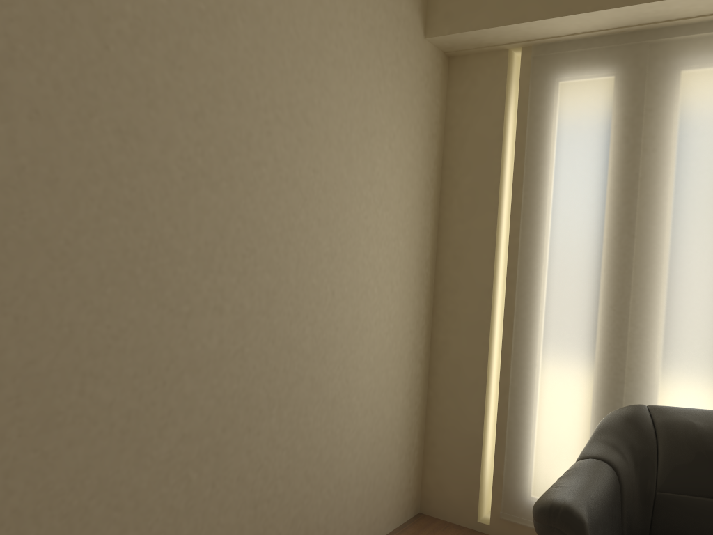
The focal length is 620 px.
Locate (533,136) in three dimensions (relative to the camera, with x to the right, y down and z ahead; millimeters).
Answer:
(916, -679, 3193)

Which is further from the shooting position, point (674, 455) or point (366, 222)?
point (366, 222)

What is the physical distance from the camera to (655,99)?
2.88 m

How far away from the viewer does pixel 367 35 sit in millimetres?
2790

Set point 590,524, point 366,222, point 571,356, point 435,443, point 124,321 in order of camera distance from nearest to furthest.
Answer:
point 124,321 → point 590,524 → point 366,222 → point 571,356 → point 435,443

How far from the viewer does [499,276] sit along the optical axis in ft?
11.1

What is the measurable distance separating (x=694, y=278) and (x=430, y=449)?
1.64 meters

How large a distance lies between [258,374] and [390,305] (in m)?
0.98

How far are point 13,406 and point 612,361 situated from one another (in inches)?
99.2

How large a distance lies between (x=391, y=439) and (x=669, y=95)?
7.01 ft

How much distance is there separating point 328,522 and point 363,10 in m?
2.30

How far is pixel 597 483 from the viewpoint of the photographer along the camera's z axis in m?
2.34

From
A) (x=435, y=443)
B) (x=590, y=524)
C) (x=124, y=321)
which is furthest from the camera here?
(x=435, y=443)

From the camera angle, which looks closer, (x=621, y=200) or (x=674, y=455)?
(x=674, y=455)

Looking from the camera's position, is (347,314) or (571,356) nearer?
(347,314)

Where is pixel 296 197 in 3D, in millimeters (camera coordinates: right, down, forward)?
(-238, -277, 2444)

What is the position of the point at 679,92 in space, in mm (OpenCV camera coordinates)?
(1476, -798, 2824)

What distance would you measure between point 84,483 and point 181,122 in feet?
3.63

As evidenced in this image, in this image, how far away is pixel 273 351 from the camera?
238 cm

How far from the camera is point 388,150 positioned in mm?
3001

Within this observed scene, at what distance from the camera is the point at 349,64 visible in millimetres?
2690

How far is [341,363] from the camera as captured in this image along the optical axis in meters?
2.78

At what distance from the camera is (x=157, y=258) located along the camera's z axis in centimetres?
191
